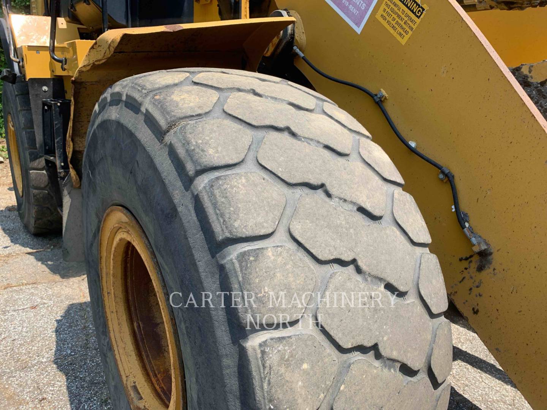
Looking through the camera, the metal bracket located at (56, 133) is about 166.4 inches away.
